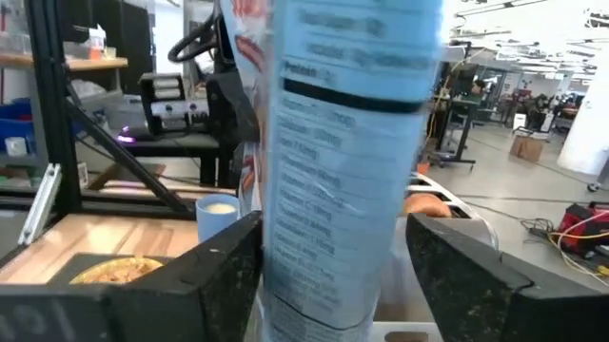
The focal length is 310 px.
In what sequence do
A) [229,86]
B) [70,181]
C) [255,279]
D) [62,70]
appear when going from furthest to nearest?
[70,181]
[62,70]
[229,86]
[255,279]

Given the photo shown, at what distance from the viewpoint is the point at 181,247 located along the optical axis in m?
0.587

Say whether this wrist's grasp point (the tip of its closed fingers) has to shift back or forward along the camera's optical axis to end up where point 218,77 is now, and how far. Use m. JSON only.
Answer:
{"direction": "forward", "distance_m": 0.146}

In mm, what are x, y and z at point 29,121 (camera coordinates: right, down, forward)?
(-2081, -388, 2258)

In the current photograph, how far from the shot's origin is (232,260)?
0.077 meters

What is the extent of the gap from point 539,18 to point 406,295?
470.8 cm

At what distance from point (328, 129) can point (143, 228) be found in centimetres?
66.9

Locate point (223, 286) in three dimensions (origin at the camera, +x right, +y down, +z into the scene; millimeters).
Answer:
(-20, 27, 72)

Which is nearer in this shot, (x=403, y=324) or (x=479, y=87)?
(x=403, y=324)

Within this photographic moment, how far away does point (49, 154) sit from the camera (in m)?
0.589

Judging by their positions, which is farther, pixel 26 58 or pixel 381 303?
pixel 26 58

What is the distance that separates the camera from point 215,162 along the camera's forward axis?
40.39 inches

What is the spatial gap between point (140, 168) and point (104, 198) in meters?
0.141

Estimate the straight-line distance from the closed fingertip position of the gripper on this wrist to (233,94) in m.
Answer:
0.185

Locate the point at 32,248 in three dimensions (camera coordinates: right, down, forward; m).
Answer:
(-0.481, 0.132, 0.529)

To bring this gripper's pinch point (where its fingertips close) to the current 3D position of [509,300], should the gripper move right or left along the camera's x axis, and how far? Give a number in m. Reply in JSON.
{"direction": "right", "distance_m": 0.029}

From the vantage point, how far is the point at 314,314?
0.091 metres

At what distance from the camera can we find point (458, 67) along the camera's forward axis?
4051 mm

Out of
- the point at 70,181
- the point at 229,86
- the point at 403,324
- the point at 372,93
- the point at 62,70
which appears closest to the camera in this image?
the point at 372,93

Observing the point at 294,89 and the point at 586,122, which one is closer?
the point at 294,89

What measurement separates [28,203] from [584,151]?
5.197 metres

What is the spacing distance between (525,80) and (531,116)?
1.812 ft

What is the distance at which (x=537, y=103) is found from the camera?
4545mm

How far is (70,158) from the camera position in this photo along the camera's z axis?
60.3 cm

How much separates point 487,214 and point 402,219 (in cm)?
347.8

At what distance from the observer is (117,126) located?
1014 mm

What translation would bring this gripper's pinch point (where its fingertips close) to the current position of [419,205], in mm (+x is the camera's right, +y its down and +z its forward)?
(142, 26, 313)
